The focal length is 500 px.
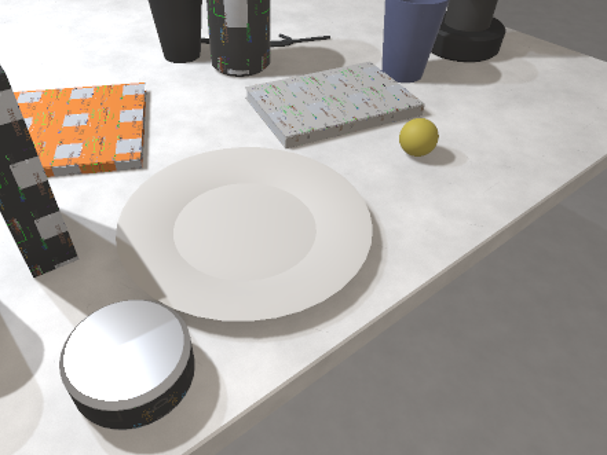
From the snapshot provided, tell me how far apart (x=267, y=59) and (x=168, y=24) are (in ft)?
0.452

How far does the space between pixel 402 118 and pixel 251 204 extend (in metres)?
0.235

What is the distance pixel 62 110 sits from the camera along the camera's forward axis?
56.7cm

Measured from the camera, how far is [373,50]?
74.2 cm

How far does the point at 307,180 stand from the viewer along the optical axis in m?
0.491

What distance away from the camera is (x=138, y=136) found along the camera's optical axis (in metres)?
0.533

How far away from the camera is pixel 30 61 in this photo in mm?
684

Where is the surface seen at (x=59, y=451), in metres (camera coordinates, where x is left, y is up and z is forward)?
(0.152, -0.140, 0.294)

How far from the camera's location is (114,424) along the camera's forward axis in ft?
0.973

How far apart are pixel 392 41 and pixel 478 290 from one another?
817mm

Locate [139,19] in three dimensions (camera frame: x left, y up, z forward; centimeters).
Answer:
(26.8, 34.0, 80.4)

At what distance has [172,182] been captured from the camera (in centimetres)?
47.8

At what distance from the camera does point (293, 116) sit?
570 millimetres

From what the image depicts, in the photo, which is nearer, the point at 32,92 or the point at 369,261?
the point at 369,261

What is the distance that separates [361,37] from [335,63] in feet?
0.329

